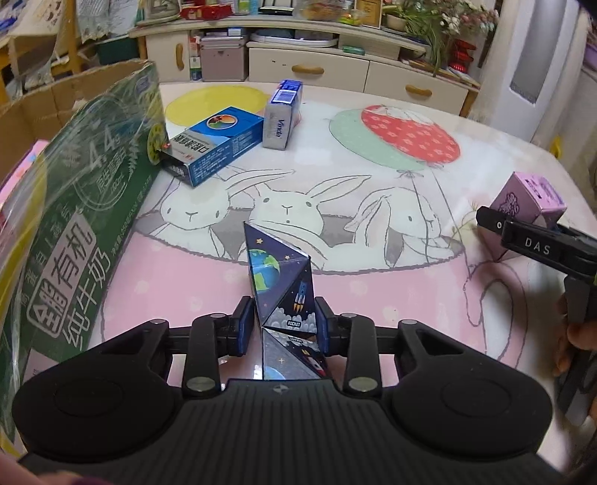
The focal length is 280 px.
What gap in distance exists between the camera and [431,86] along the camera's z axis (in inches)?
39.41

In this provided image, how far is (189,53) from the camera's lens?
1.021 meters

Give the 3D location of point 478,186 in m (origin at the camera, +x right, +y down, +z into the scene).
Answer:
(0.183, -0.049, 0.221)

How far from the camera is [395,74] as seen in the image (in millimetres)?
1003

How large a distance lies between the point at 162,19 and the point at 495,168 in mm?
1393

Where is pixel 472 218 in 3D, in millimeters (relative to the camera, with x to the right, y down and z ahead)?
(152, -16, 195)

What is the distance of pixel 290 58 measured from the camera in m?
1.029

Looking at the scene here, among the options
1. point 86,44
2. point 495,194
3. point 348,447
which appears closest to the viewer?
point 348,447

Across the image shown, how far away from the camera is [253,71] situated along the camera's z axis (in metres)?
1.093

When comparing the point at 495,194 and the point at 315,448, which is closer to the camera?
the point at 315,448

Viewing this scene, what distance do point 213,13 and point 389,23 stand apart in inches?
29.84

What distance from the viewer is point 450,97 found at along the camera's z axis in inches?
39.87

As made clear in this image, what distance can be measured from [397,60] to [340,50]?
0.262 meters

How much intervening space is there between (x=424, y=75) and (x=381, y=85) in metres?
0.206

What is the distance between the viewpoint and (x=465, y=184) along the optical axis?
222mm

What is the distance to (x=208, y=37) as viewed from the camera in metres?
0.963

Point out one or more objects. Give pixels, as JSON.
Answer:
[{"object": "blue medicine box", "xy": [220, 144]}, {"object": "large green milk carton", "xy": [75, 231]}, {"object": "table", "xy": [373, 299]}, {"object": "dark space-printed folding puzzle", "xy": [284, 284]}, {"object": "blue tissue pack", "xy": [282, 116]}]

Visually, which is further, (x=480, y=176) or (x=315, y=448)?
(x=480, y=176)
